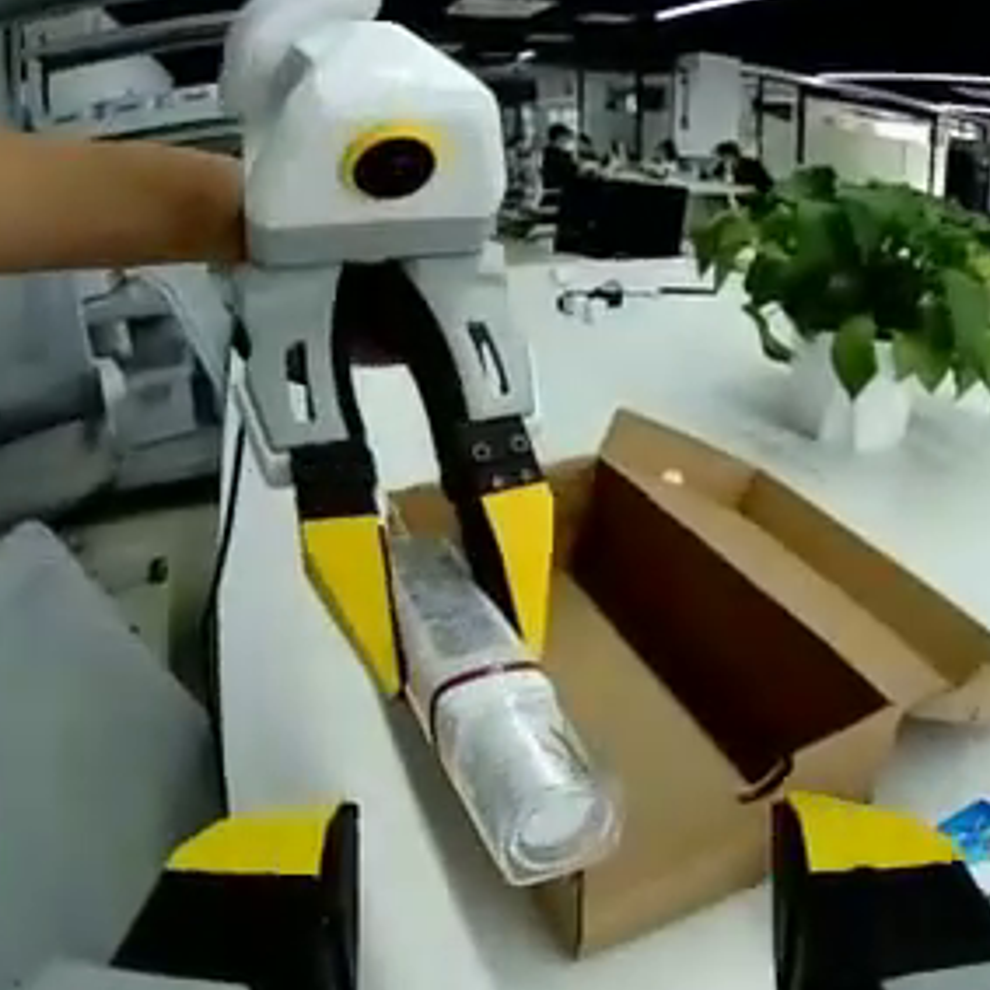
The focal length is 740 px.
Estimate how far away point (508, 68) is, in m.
5.908
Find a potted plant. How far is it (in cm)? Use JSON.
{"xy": [897, 288], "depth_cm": 63.3}
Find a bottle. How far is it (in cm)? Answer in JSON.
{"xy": [540, 802], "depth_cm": 12.8}
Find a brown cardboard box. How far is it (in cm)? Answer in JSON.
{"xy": [743, 655], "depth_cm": 37.9}
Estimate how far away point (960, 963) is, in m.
0.058
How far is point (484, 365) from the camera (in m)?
0.216
